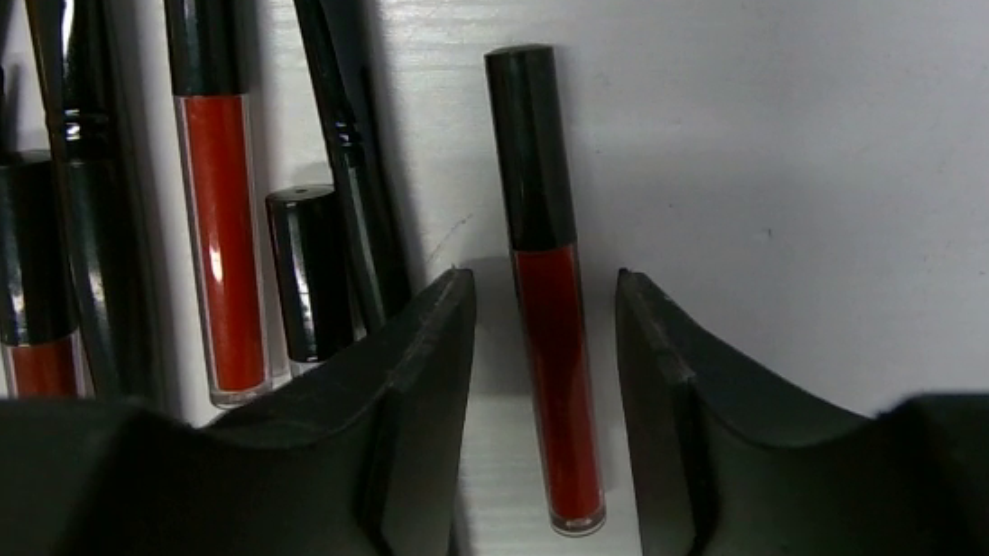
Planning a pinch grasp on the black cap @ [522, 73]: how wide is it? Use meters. 0.012 meters
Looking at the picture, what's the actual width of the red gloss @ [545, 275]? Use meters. 0.011 meters
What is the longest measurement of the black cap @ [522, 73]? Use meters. 0.038 meters
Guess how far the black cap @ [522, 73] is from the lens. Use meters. 0.129 meters
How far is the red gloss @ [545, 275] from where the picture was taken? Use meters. 0.137 meters
